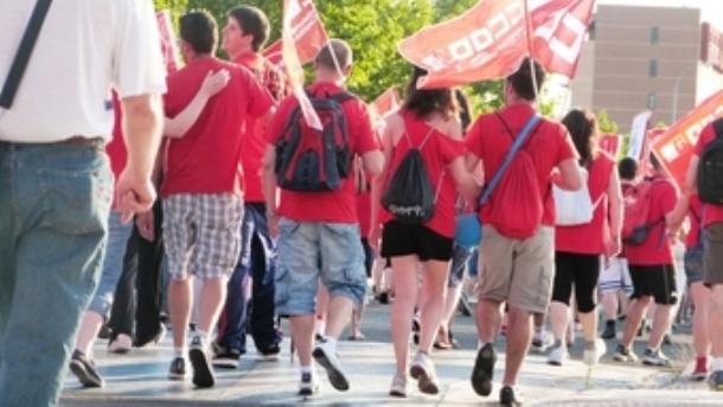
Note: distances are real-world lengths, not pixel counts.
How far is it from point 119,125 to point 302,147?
4.18ft

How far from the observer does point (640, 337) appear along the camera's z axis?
69.8 ft

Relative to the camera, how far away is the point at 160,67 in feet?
18.1

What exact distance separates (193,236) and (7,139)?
4919 millimetres

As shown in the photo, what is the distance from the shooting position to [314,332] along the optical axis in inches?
397

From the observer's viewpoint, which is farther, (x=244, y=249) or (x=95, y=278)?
(x=244, y=249)

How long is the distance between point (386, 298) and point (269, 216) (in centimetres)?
1576

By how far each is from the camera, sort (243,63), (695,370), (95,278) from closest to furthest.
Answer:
1. (95,278)
2. (243,63)
3. (695,370)

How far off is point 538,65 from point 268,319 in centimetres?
230

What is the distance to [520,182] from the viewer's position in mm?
10320

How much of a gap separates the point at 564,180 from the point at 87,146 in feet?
17.7

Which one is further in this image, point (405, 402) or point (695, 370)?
point (695, 370)

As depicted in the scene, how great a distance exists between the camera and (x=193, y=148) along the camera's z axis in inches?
402

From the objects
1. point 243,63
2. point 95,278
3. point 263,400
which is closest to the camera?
point 95,278

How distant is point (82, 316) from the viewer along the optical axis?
5.40 m

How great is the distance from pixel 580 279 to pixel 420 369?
3.70 metres

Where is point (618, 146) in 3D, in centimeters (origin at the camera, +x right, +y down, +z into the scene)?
(333, -74, 2595)

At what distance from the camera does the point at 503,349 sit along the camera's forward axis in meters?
16.8

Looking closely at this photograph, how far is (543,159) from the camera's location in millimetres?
10367

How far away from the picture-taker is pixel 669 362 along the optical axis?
16469 millimetres

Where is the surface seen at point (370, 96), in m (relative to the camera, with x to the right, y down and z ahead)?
(0.27, -3.29, 61.78)

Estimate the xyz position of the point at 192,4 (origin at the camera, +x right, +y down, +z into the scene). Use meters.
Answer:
(-4.66, -5.50, 55.25)

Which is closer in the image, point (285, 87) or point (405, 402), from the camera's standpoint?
point (405, 402)
